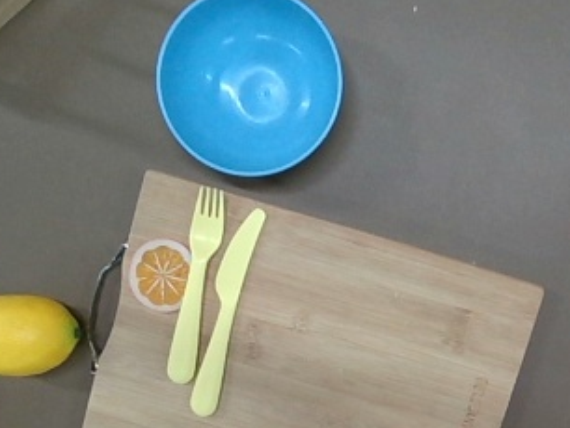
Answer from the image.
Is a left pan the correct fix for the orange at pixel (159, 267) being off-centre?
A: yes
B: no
A
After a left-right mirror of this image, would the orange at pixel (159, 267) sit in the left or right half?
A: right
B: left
A
